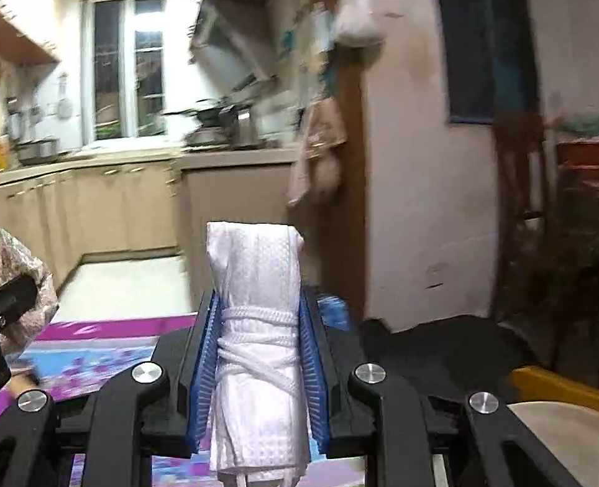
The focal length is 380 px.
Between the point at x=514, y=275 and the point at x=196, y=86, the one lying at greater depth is the point at x=196, y=86.
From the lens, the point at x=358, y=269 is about 1.32 m away.
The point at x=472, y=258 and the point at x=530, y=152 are 0.56 m apart.
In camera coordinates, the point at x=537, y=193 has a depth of 1.50 m.
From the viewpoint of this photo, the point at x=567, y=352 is 1.24 m away.
